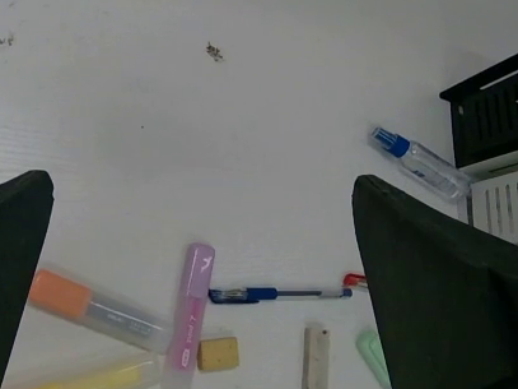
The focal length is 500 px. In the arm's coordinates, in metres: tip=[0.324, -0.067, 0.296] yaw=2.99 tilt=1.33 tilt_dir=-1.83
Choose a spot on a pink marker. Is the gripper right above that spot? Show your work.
Pink marker: pixel (189, 318)
Spot straight below the gripper: (64, 281)
Gap right in the image ≈ 0.104 m
Gap up in the image ≈ -0.023 m
Image right, in the arm's axes = (cos(yaw), sin(yaw)) = (cos(2.99), sin(2.99)) = (-0.989, 0.151)
Image up, in the arm's axes = (-sin(yaw), cos(yaw)) = (-0.151, -0.989)
Move = gap right × image right + gap up × image up = 0.104 × (-0.989, 0.151) + (-0.023) × (-0.151, -0.989) = (-0.099, 0.038) m
New position = tip + move = (0.324, -0.067) + (-0.099, 0.038) = (0.225, -0.029) m
Length of the move = √((-0.099)² + 0.038²) = 0.106 m
Lined up (within 0.02 m)? 0.106 ≥ 0.02, so no
